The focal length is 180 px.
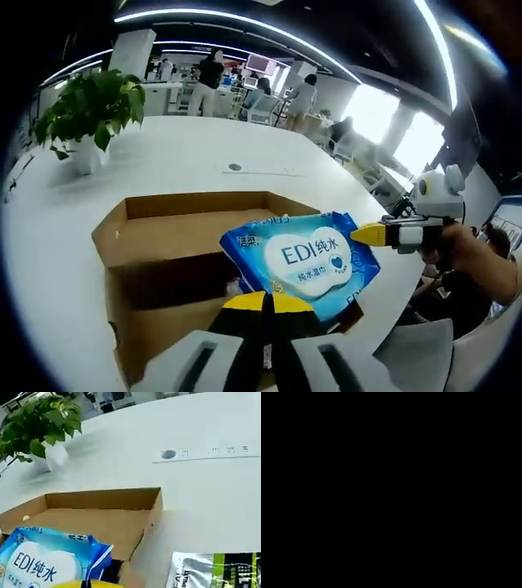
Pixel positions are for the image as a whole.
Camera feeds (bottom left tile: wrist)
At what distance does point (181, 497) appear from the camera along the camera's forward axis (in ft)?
1.097

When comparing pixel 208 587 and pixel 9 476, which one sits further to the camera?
pixel 9 476

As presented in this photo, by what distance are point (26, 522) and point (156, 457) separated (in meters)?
0.362

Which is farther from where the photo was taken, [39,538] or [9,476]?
[9,476]

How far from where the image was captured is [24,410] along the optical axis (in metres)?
0.472

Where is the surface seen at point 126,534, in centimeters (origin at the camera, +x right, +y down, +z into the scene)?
(-0.4, 6.3, 24.4)

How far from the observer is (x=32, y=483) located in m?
0.641

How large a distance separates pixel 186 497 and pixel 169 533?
0.277 feet

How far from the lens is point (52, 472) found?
636 mm

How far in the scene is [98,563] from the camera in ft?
0.388

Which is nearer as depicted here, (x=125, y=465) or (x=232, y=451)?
(x=232, y=451)

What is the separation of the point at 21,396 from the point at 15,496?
6.493 metres

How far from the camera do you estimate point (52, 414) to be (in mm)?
506

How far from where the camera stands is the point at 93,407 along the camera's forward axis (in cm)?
424.5

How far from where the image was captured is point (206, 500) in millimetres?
308

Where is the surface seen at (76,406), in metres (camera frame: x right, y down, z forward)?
(-0.199, -0.342, 0.633)

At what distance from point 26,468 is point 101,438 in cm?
47.5
